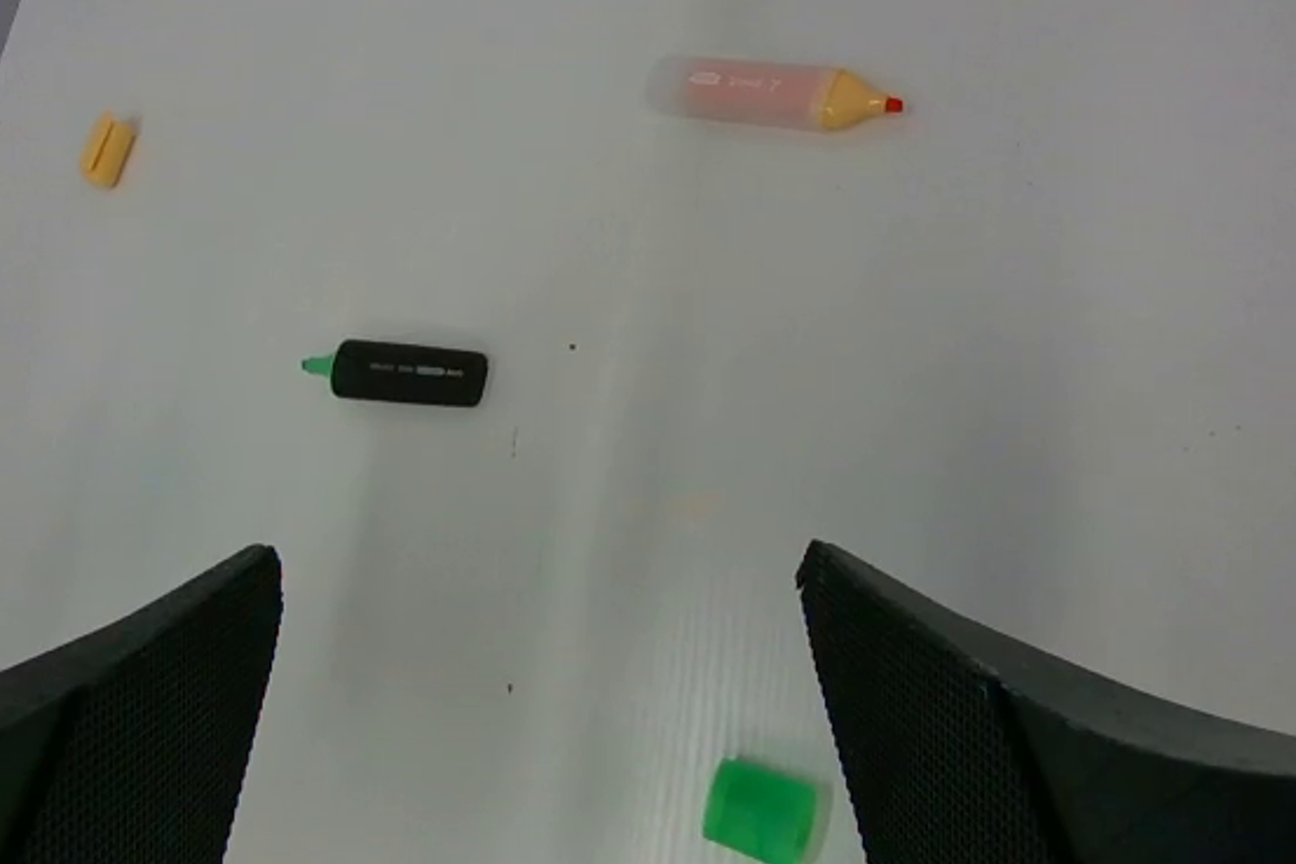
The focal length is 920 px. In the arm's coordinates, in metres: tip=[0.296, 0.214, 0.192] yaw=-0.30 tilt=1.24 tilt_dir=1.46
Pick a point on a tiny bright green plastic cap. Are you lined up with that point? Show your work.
Tiny bright green plastic cap: at (758, 813)
Going straight down, the gripper lands at: (804, 660)
Error right in the image ≈ -0.017 m
Error up in the image ≈ -0.047 m
Image right, in the arm's axes = (cos(yaw), sin(yaw)) = (cos(-0.30), sin(-0.30)) = (0.955, -0.296)
Image up, in the arm's axes = (-sin(yaw), cos(yaw)) = (0.296, 0.955)
Move = error right × image right + error up × image up = -0.017 × (0.955, -0.296) + (-0.047) × (0.296, 0.955) = (-0.030, -0.040) m
New position = tip + move = (0.296, 0.214) + (-0.030, -0.040) = (0.266, 0.174) m
Distance to move = √((-0.030)² + (-0.040)²) = 0.050 m
Lined up (within 0.02 m)? 0.050 ≥ 0.02, so no
